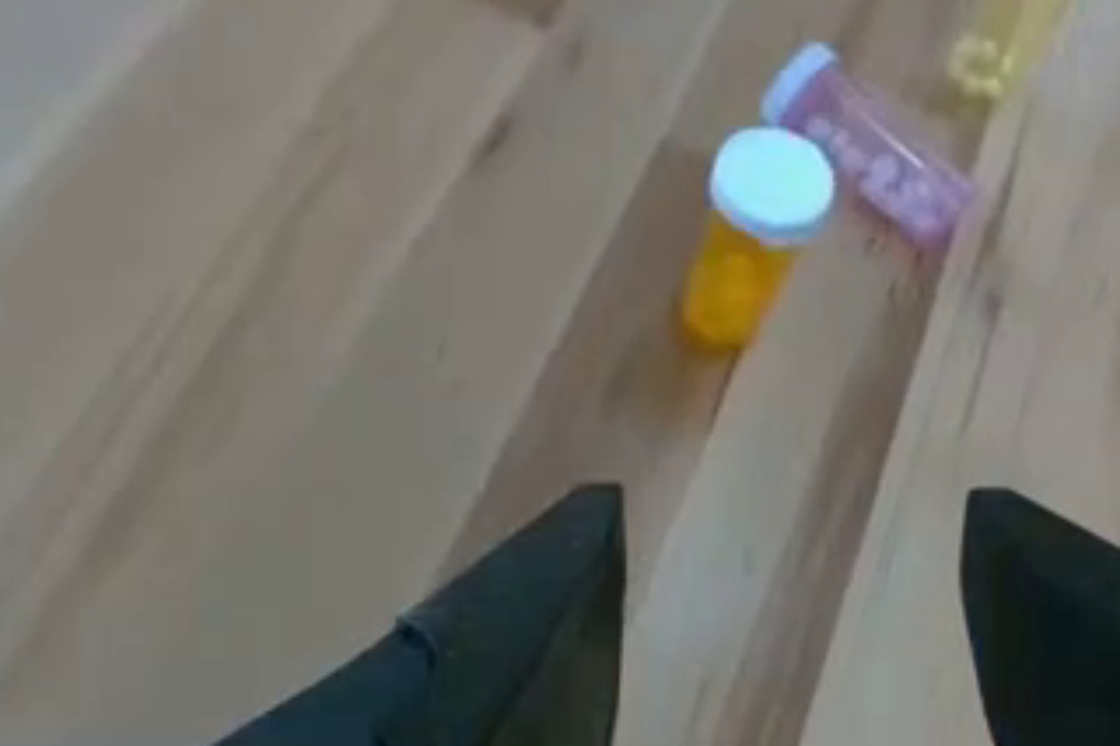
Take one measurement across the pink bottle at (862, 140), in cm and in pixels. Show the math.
Real span: about 6.5 cm
Edge pixels: (782, 70), (953, 220)
Span in pixels = sqrt((953 - 782)^2 + (220 - 70)^2) = 227 px
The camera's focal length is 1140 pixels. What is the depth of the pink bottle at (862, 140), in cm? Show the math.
Distance = focal length * real span / span in pixels = 1140 * 6.5 / 227 = 32.6 cm
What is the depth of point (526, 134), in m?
0.319
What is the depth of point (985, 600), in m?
0.099
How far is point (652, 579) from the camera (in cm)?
26.6
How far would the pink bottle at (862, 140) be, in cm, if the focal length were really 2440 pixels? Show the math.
Distance = focal length * real span / span in pixels = 2440 * 6.5 / 227 = 69.9 cm
